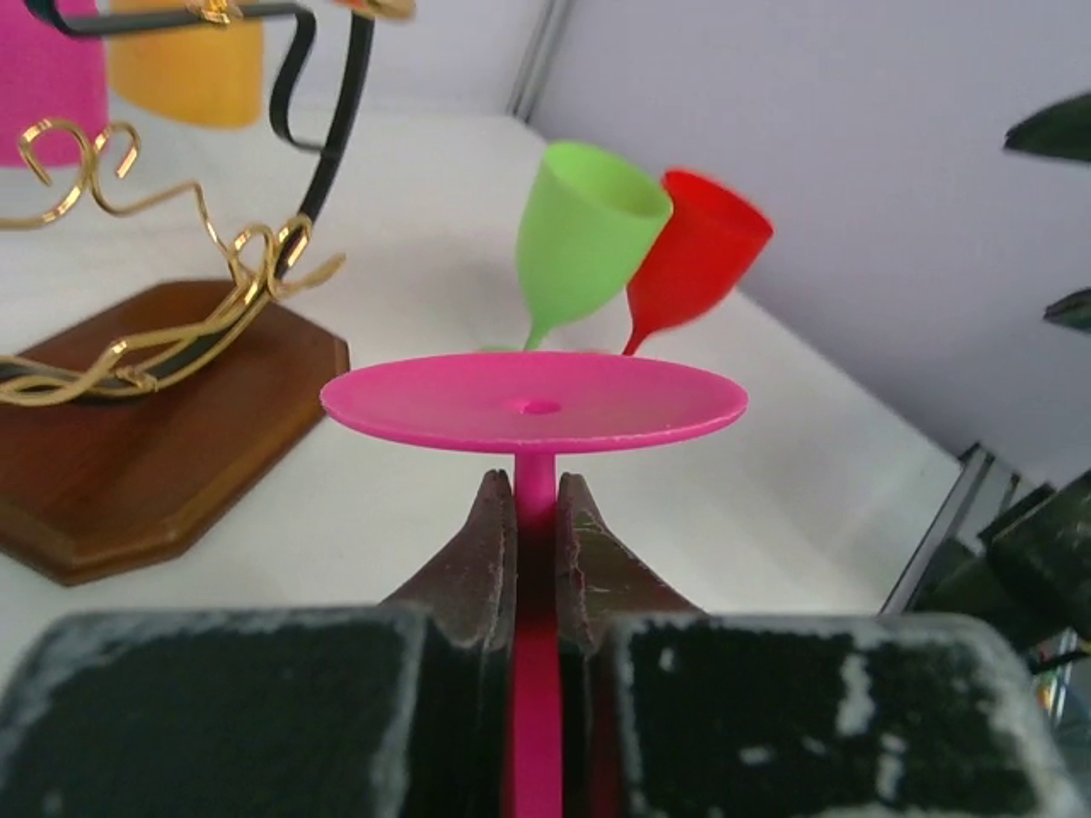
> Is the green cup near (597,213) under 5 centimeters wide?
No.
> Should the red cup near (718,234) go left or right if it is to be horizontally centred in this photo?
Left.
